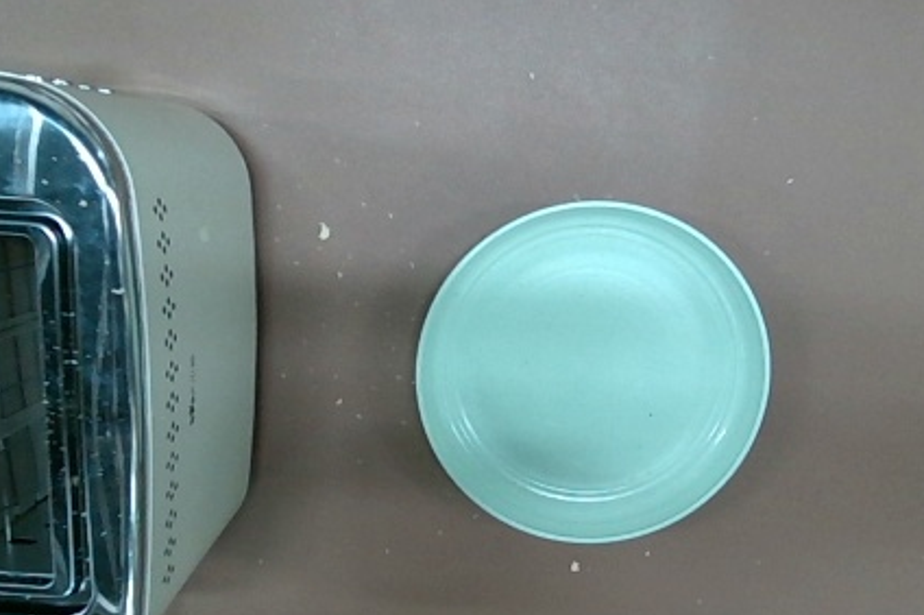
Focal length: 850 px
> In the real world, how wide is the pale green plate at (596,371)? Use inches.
approximately 7.9 in
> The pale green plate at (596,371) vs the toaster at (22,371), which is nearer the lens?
the toaster
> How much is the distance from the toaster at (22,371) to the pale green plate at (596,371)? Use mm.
approximately 294 mm
